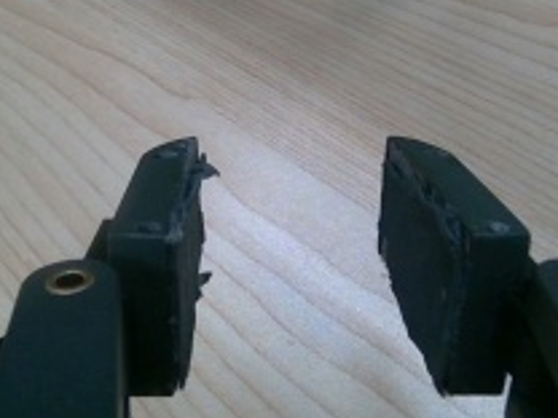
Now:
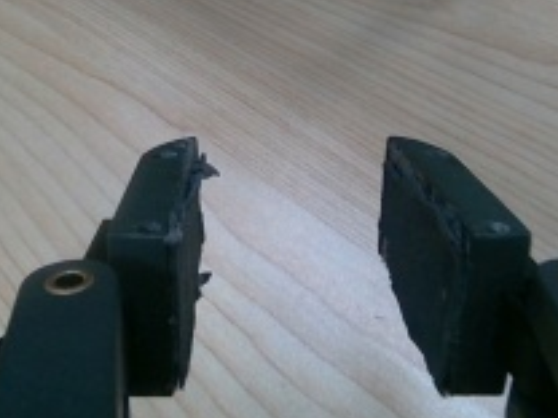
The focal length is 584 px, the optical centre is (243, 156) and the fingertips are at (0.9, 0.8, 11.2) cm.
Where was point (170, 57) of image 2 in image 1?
[169, 28]
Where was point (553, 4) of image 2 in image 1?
out of view
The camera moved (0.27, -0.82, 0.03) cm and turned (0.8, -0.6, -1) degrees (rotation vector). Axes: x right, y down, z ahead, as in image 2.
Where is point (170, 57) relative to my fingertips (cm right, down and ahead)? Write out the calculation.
In image 1: (169, 28)
Lens distortion: small
Corrected for the turn = (169, 28) rotated by (-0.8, 0.6, 1) degrees = (178, 35)
Disparity in y = 35 - 57 = -22 px
Pixels from centre = 35 - 156 = -121 px
Depth = (focal length * move down - pixels from centre * move ahead) / disparity = (584 * (-0.82) - (-121) * 0.03) / (-22) = (-478.88 - (-3.63)) / (-22) = -475.25 / (-22) = 21.6 cm
Right of the camera = (x - centre x) * depth / focal length = (170 - 243) * 21.6 / 584 = -2.7 cm
Down from the camera = (y - centre y) * depth / focal length = (57 - 156) * 21.6 / 584 = -3.7 cm
From the fingertips = (right, down, depth) - fingertips = (-2.7, -3.7, 21.6) - (0.9, 0.8, 11.2) = (-3.6, -4.5, 10.4) cm
Between the fingers? no
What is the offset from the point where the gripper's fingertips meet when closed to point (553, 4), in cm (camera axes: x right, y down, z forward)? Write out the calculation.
In image 1: out of view, so can't triangulate
Depth by eye: about 19.9 cm
Right of the camera: about 10.7 cm
Down from the camera: about -5.3 cm
From the fingertips = (right, down, depth) - fingertips = (10.7, -5.3, 19.9) - (0.9, 0.8, 11.2) = (9.8, -6.1, 8.7) cm
Between the fingers? no
